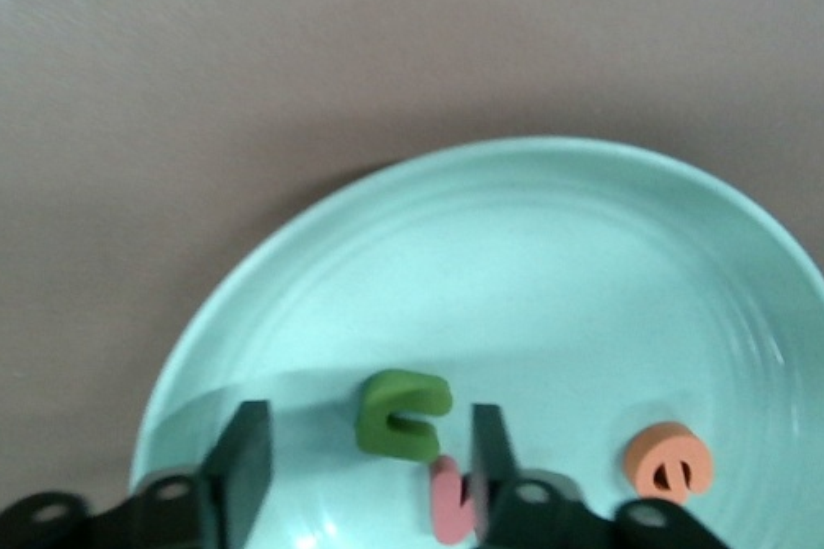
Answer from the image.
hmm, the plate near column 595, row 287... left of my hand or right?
right
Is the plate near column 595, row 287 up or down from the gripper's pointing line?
up
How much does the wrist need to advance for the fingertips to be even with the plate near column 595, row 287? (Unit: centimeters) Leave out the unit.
2.0
